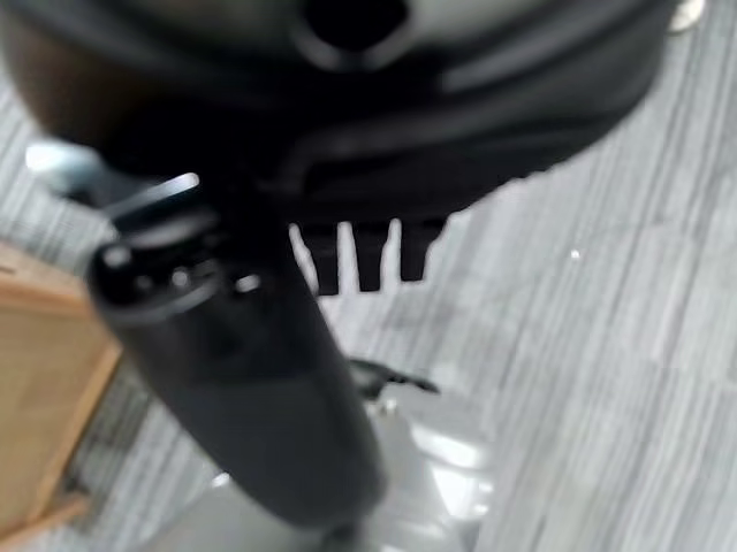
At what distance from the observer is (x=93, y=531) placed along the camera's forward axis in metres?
0.621

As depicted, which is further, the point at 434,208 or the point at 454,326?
the point at 454,326

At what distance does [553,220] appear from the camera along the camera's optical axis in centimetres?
69.6

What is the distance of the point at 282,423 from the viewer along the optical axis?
2.93 inches

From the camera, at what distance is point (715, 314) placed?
0.709m

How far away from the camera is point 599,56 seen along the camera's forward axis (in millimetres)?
44

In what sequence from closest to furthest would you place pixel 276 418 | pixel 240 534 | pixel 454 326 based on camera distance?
pixel 276 418, pixel 240 534, pixel 454 326

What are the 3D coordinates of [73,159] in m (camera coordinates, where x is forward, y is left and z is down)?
(0.053, 0.045, -0.020)

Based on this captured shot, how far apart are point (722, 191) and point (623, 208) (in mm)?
239

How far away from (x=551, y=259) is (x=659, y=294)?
241 mm

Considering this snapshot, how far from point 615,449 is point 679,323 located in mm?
288

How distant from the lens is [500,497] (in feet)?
2.121

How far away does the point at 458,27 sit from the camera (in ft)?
0.128

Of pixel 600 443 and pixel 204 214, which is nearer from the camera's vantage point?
pixel 204 214

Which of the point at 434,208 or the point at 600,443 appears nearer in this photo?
the point at 434,208

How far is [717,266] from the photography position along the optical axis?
0.720 m

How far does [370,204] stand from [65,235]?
0.830 meters

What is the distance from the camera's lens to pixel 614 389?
0.682 meters

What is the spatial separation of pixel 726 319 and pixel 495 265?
0.497m

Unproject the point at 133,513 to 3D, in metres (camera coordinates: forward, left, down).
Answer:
(0.622, 0.422, 0.406)

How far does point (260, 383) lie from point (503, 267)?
68.4 centimetres

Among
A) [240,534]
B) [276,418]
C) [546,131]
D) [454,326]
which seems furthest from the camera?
[454,326]

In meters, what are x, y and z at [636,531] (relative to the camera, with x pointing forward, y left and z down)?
(0.667, -0.521, 0.475)
